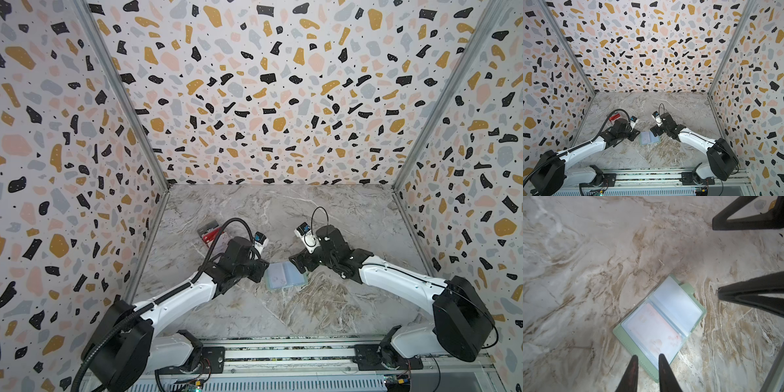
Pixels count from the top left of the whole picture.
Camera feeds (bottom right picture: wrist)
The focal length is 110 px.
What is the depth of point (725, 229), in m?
0.14
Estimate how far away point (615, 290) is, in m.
0.20
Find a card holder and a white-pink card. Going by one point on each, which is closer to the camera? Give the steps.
Card holder: pixel (677, 301), depth ≈ 21.0 cm
White-pink card: pixel (652, 331), depth ≈ 18.6 cm
Compare the depths: 18.6 < 21.0
Closer to the camera: white-pink card
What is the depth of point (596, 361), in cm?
16.4
